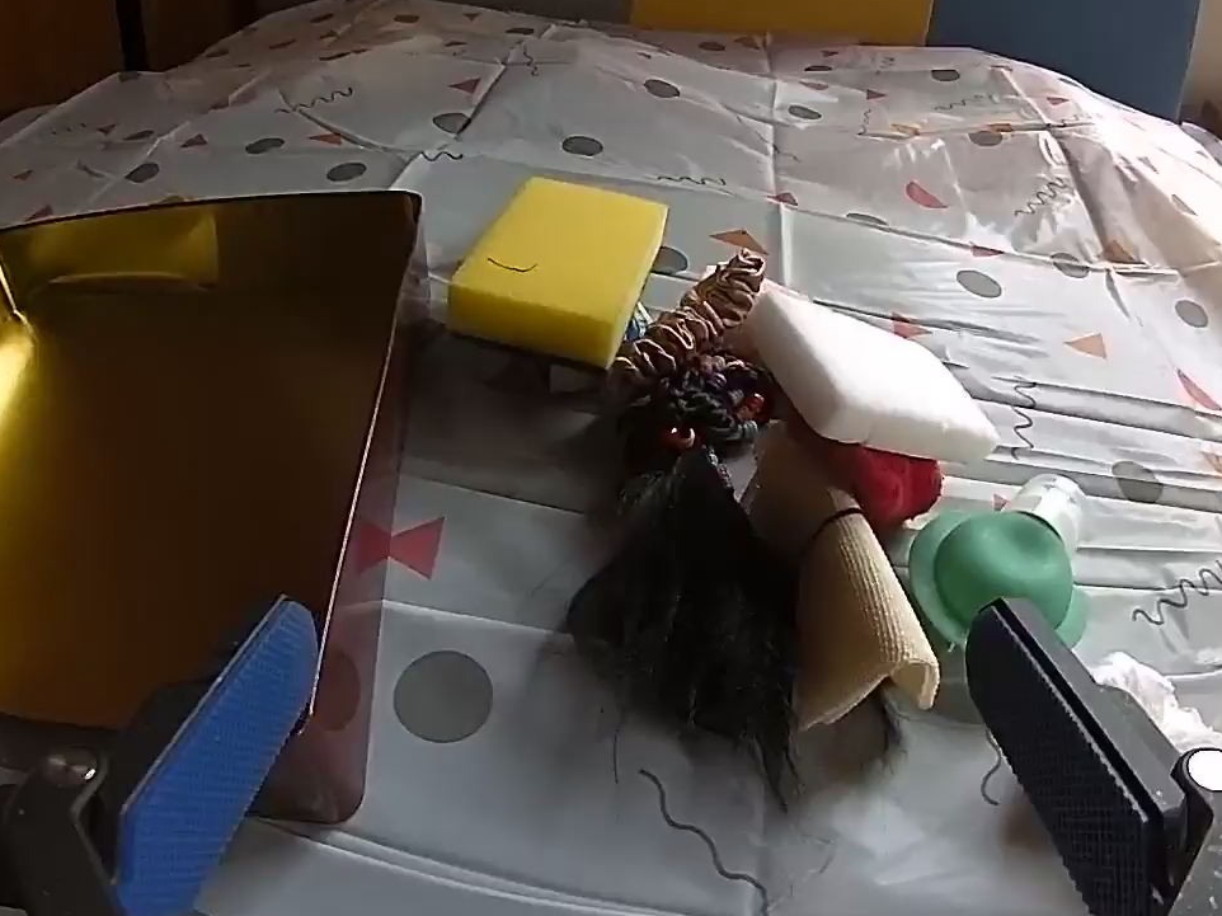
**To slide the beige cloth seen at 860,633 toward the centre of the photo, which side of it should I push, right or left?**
right

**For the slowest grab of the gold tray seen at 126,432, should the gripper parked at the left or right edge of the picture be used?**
right

